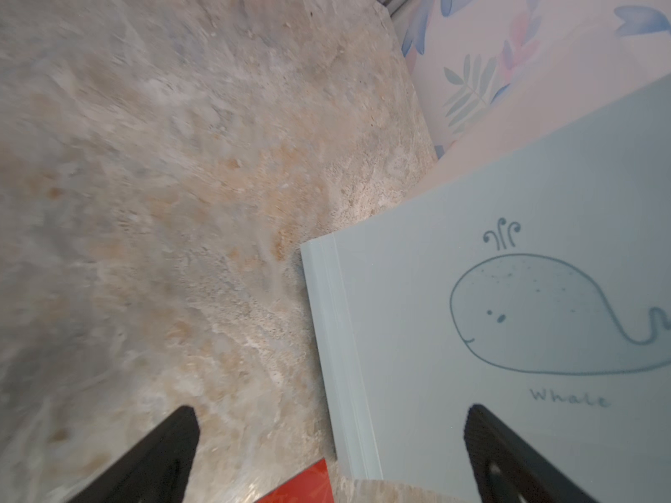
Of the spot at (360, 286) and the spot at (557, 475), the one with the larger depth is the spot at (360, 286).
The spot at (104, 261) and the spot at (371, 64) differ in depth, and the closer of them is the spot at (104, 261).
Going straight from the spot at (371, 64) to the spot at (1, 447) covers 44.5 cm.
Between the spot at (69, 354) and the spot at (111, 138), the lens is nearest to the spot at (69, 354).
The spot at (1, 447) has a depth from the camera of 9.4 cm.
